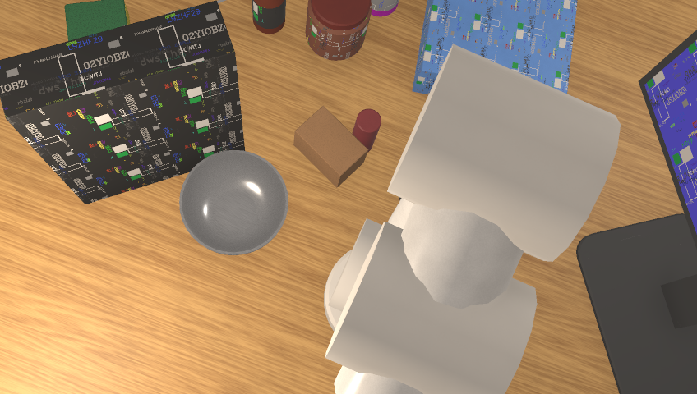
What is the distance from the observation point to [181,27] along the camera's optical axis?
2.325 ft

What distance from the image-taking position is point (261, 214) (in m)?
0.975

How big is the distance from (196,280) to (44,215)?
197 millimetres

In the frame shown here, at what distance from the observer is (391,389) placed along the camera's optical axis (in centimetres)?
50.8

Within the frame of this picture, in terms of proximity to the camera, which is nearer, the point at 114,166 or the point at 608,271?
the point at 114,166

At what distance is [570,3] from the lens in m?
1.015

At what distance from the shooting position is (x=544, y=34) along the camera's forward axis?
1001 millimetres

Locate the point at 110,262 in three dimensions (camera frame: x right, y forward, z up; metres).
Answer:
(-0.283, 0.949, -0.078)

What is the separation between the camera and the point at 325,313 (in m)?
0.948

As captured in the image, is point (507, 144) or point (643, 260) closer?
point (507, 144)

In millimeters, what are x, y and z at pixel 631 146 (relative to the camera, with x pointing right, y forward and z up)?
(372, 1050, 66)

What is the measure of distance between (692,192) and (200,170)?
555 mm

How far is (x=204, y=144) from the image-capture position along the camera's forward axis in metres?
0.906

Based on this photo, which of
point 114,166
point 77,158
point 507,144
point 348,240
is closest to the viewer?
point 507,144

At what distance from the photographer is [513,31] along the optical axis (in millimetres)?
998

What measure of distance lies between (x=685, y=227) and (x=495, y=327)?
630 mm

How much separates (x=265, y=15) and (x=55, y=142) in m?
0.341

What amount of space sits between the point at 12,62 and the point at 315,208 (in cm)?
41.2

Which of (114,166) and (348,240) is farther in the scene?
(348,240)

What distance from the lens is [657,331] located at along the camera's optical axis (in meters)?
0.980

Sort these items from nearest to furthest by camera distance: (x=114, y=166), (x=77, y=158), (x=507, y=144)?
(x=507, y=144)
(x=77, y=158)
(x=114, y=166)

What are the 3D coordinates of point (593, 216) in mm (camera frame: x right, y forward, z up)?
(312, 1020, -25)

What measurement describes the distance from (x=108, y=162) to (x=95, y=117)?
129 millimetres
